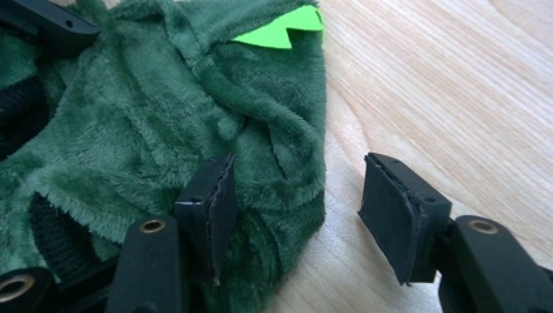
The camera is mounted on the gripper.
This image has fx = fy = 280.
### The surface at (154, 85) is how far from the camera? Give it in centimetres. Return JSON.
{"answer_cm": 11}

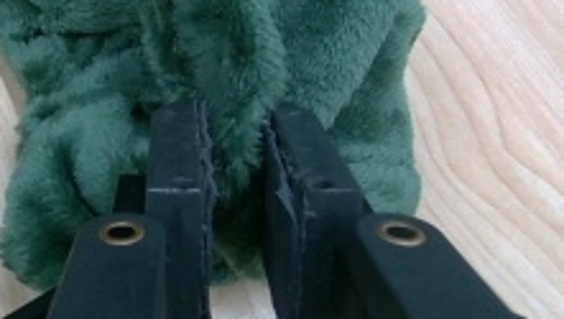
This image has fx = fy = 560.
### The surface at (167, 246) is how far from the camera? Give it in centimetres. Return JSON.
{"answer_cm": 7}

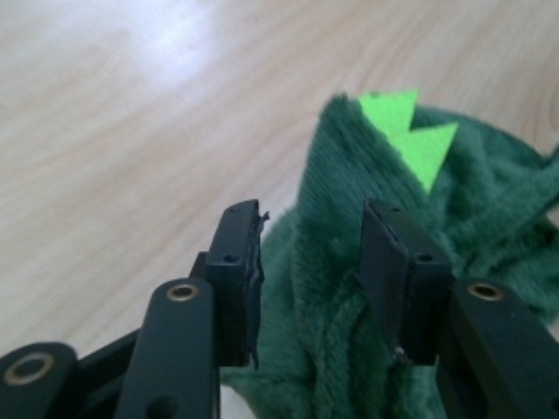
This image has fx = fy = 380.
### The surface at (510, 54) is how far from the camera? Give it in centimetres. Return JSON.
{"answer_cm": 27}

